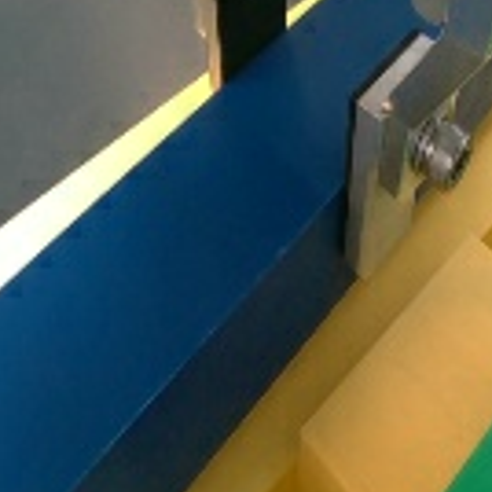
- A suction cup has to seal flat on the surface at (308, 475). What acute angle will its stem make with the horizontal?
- 3°
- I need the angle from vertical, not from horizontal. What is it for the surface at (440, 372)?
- 90°
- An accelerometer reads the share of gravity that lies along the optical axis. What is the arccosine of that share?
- 42°
